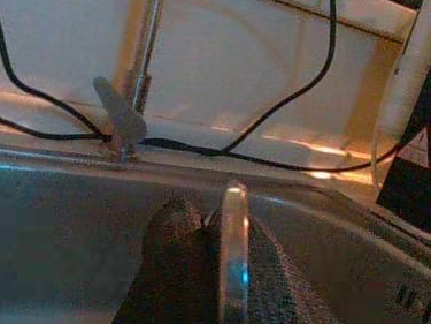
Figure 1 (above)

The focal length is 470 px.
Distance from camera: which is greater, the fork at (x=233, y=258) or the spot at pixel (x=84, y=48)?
the spot at pixel (x=84, y=48)
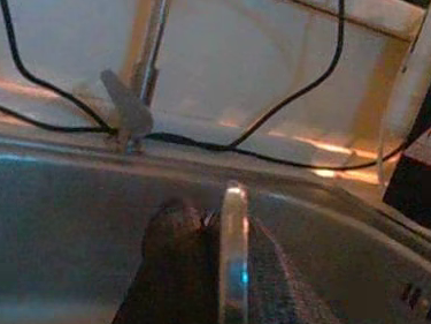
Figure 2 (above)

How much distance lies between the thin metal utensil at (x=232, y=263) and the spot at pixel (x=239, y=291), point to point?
0.4 cm
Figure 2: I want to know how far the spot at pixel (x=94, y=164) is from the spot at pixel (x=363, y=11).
38.5 cm
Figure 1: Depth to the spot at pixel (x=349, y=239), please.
48.5 cm
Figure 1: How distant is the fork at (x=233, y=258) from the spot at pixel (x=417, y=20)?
57.1 cm
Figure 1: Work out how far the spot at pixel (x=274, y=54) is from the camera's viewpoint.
57.7 cm
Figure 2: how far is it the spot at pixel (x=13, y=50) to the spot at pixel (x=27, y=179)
10.8 cm
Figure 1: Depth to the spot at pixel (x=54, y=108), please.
46.2 cm
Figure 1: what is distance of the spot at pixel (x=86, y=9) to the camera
44.7 cm
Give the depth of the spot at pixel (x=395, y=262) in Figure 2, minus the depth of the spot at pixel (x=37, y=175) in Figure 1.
6.0 cm
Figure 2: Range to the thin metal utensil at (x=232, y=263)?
6.7 cm
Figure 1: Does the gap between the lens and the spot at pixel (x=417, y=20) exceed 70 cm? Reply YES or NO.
NO
